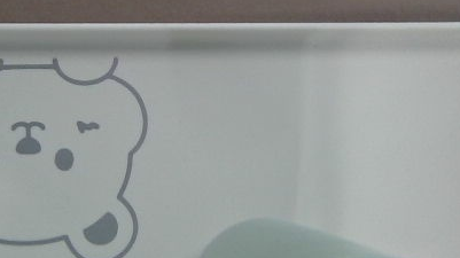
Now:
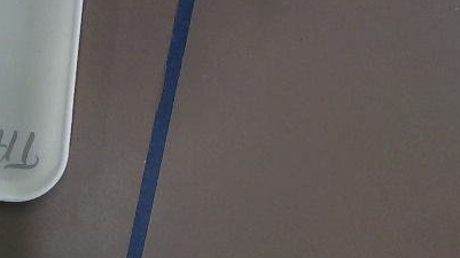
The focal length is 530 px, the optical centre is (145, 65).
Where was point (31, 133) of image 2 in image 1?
out of view
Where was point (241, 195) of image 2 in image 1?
out of view
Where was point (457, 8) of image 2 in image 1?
out of view
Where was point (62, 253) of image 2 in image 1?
out of view
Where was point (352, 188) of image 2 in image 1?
out of view
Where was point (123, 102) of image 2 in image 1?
out of view
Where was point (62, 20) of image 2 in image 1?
out of view
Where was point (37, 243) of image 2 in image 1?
out of view
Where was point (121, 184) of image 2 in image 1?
out of view
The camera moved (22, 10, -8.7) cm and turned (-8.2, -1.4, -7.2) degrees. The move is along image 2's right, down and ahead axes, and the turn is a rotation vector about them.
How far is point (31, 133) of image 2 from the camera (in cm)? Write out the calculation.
Match in image 1: out of view, so can't triangulate
Estimated depth ~ 34.5 cm
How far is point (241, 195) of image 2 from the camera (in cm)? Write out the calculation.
Match in image 1: out of view, so can't triangulate
Estimated depth ~ 35.8 cm
